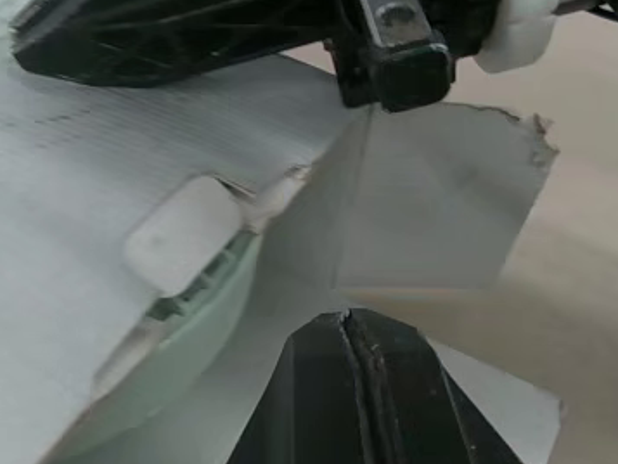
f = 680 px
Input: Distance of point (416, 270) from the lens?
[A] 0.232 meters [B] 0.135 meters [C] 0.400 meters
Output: A
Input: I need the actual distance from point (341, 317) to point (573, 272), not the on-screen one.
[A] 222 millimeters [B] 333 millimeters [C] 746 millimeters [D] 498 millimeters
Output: A
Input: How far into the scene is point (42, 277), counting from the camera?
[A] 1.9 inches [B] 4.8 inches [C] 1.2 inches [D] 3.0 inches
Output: B
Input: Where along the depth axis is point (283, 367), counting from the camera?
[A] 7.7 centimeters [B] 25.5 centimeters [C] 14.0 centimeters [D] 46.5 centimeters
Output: A
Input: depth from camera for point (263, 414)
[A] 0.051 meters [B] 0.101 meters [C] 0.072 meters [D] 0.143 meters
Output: C
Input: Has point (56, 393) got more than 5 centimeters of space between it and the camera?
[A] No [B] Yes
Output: B
